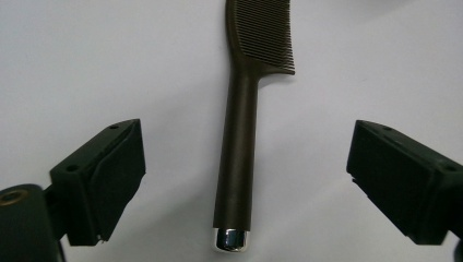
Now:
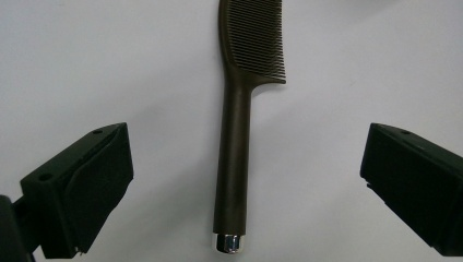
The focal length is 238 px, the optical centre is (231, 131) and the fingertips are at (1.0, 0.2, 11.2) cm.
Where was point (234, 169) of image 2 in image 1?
[238, 156]
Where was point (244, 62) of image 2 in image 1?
[251, 51]
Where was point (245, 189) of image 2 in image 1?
[250, 179]
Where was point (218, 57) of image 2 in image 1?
[225, 47]
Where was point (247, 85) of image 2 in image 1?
[254, 71]
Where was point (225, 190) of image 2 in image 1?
[228, 179]
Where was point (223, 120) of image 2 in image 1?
[228, 107]
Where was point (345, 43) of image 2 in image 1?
[355, 40]
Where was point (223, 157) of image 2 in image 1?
[227, 144]
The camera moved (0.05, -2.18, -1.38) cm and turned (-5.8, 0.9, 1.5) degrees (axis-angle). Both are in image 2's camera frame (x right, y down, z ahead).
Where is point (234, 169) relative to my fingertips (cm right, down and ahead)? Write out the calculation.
Match in image 1: (238, 156)
Lens distortion: small
With the camera's turn undone = (238, 156) rotated by (5.8, -0.9, -1.5) degrees = (235, 132)
Disparity in y = 132 - 169 = -37 px
Pixels from centre = 132 - 131 = 1 px
Depth = (focal length × move down - pixels from centre × move ahead) / disparity = (238 × (-2.18) - 1 × (-1.38)) / (-37) = (-518.84 - (-1.38)) / (-37) = -517.46 / (-37) = 14.0 cm
Right of the camera = (x - centre x) × depth / focal length = (234 - 231) × 14.0 / 238 = 0.2 cm
Down from the camera = (y - centre y) × depth / focal length = (169 - 131) × 14.0 / 238 = 2.2 cm
From the fingertips = (right, down, depth) - fingertips = (0.2, 2.2, 14.0) - (1.0, 0.2, 11.2) = (-0.8, 2.0, 2.8) cm
Between the fingers? no
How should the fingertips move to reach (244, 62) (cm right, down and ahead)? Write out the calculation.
Match in image 1: (251, 51)
Lens distortion: small
With the camera's turn undone = (251, 51) rotated by (5.8, -0.9, -1.5) degrees = (245, 23)
Disparity in y = 23 - 62 = -39 px
Pixels from centre = 23 - 131 = -108 px
Depth = (focal length × move down - pixels from centre × move ahead) / disparity = (238 × (-2.18) - (-108) × (-1.38)) / (-39) = (-518.84 - 149.04) / (-39) = -667.88 / (-39) = 17.1 cm
Right of the camera = (x - centre x) × depth / focal length = (244 - 231) × 17.1 / 238 = 0.9 cm
Down from the camera = (y - centre y) × depth / focal length = (62 - 131) × 17.1 / 238 = -5.0 cm
From the fingertips = (right, down, depth) - fingertips = (0.9, -5.0, 17.1) - (1.0, 0.2, 11.2) = (-0.1, -5.2, 5.9) cm
Between the fingers? no
